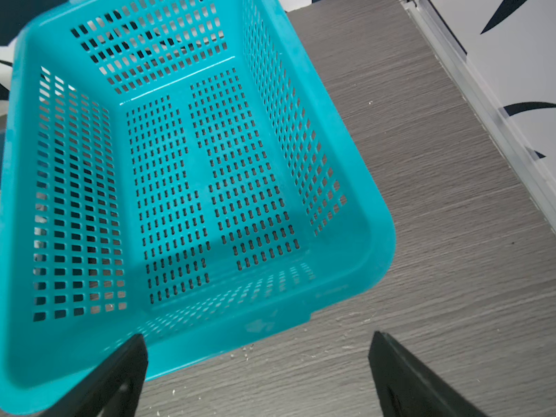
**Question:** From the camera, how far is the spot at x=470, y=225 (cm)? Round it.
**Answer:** 23 cm

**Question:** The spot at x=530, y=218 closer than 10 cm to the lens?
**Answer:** No

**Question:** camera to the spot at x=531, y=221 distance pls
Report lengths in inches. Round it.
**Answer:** 9 in

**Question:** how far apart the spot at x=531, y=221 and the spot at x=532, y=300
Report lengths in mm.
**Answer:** 66 mm

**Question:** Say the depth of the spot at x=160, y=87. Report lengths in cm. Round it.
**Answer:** 32 cm

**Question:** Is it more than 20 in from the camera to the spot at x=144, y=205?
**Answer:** No

